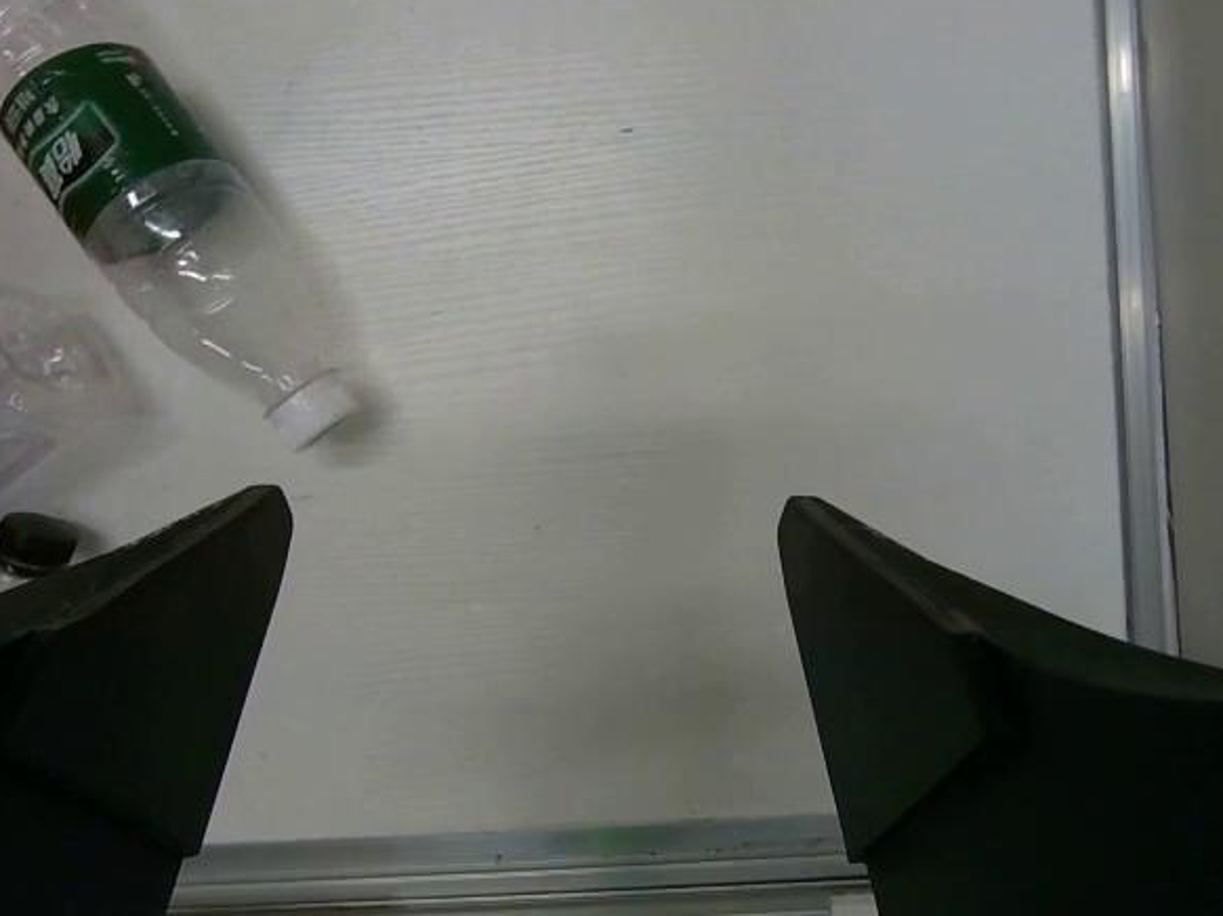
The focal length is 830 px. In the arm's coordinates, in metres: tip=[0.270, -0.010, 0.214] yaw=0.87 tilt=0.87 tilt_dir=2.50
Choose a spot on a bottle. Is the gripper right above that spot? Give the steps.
Bottle: at (26, 28)
Where the gripper would land: (583, 453)
Error right in the image ≈ -0.212 m
Error up in the image ≈ 0.163 m
Image right, in the arm's axes = (cos(yaw), sin(yaw)) = (cos(0.87), sin(0.87)) = (0.645, 0.764)
Image up, in the arm's axes = (-sin(yaw), cos(yaw)) = (-0.764, 0.645)
Move = error right × image right + error up × image up = -0.212 × (0.645, 0.764) + 0.163 × (-0.764, 0.645) = (-0.261, -0.057) m
New position = tip + move = (0.270, -0.010) + (-0.261, -0.057) = (0.009, -0.067) m
Distance to move = √((-0.261)² + (-0.057)²) = 0.267 m
Lined up (within 0.02 m)? 0.267 ≥ 0.02, so no
